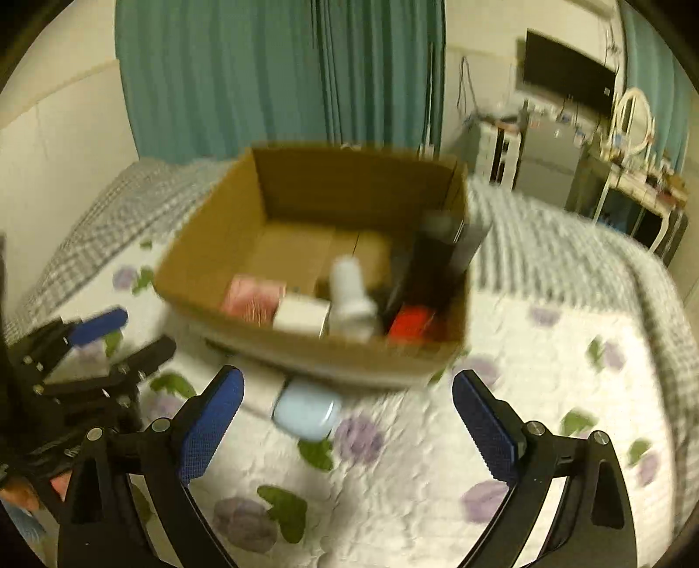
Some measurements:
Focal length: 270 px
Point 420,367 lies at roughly 5.9 inches from the camera.
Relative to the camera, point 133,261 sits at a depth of 11.2 inches.
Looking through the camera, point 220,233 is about 9.2 inches away.
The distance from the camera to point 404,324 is 6.8 inches.
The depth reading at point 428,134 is 67.9 inches.
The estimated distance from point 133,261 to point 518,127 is 70.7 inches.
